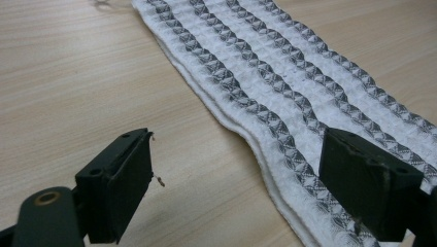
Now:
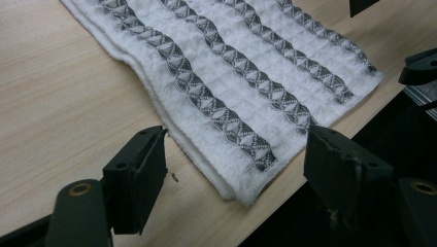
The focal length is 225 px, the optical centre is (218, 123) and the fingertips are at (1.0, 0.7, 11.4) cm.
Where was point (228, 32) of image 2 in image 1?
[319, 108]
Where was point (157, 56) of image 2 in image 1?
[268, 132]
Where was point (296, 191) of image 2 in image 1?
out of view
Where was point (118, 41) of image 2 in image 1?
[228, 112]
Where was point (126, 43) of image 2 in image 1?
[236, 115]
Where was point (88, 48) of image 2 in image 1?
[198, 113]
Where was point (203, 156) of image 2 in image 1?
[314, 238]
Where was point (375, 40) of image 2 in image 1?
out of view
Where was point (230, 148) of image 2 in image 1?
[338, 233]
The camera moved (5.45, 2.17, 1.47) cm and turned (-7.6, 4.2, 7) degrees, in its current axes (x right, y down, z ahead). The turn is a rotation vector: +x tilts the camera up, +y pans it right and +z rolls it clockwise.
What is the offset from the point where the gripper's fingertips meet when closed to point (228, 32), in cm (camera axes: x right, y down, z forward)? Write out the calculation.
In image 1: (319, 108)
Lens distortion: small
Corrected for the turn = (319, 108) rotated by (7.6, -4.2, -7) degrees = (297, 67)
Disparity in x = 297 − 228 = 69 px
Pixels from centre = 297 − 218 = 79 px
Depth = (focal length × move right − pixels from centre × move ahead) ÷ disparity = (225 × 5.45 − 79 × 1.47) ÷ 69 = (1226.25 − 116.13) ÷ 69 = 1110.12 ÷ 69 = 16.1 cm
Right of the camera = (x − centre x) × depth ÷ focal length = (228 − 218) × 16.1 ÷ 225 = 0.7 cm
Down from the camera = (y − centre y) × depth ÷ focal length = (32 − 123) × 16.1 ÷ 225 = -6.5 cm
From the fingertips = (right, down, depth) − fingertips = (0.7, -6.5, 16.1) − (1.0, 0.7, 11.4) = (-0.3, -7.2, 4.7) cm
Between the fingers? no
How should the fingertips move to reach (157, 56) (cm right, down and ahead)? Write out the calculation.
In image 1: (268, 132)
Lens distortion: small
Corrected for the turn = (268, 132) rotated by (7.6, -4.2, -7) degrees = (250, 97)
Disparity in x = 250 − 157 = 93 px
Pixels from centre = 250 − 218 = 32 px
Depth = (focal length × move right − pixels from centre × move ahead) ÷ disparity = (225 × 5.45 − 32 × 1.47) ÷ 93 = (1226.25 − 47.04) ÷ 93 = 1179.21 ÷ 93 = 12.7 cm
Right of the camera = (x − centre x) × depth ÷ focal length = (157 − 218) × 12.7 ÷ 225 = -3.4 cm
Down from the camera = (y − centre y) × depth ÷ focal length = (56 − 123) × 12.7 ÷ 225 = -3.8 cm
From the fingertips = (right, down, depth) − fingertips = (-3.4, -3.8, 12.7) − (1.0, 0.7, 11.4) = (-4.4, -4.5, 1.3) cm
Between the fingers? no
